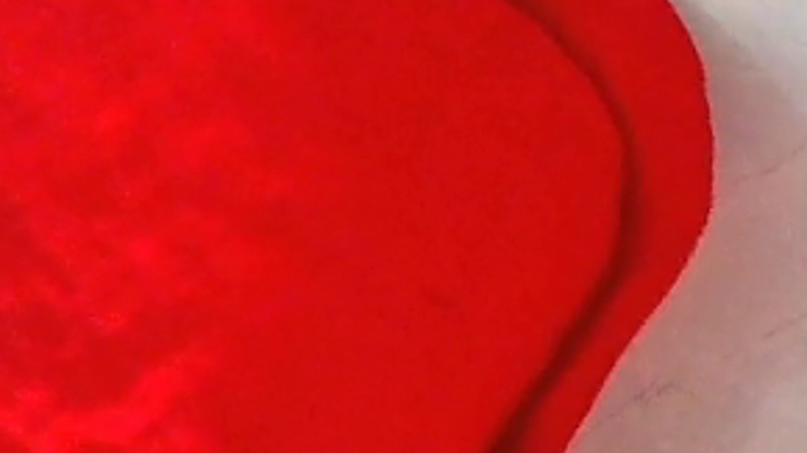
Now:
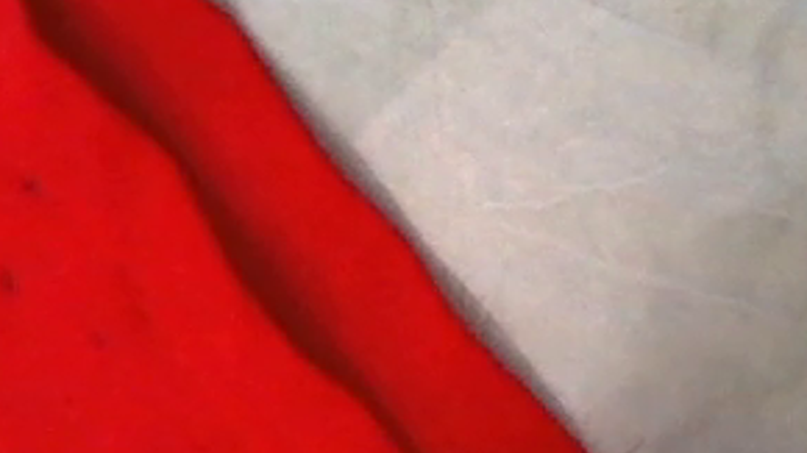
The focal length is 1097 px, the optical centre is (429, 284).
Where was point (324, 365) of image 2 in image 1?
out of view
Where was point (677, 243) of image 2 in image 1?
out of view
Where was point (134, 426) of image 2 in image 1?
out of view
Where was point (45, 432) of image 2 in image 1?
out of view
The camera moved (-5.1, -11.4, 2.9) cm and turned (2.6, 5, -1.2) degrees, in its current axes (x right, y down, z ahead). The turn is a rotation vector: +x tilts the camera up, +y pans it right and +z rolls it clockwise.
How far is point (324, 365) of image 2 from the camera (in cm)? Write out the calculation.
Match in image 1: out of view, so can't triangulate
Depth ≈ 13.6 cm
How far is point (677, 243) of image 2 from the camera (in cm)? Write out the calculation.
Match in image 1: out of view, so can't triangulate
Depth ≈ 11.6 cm
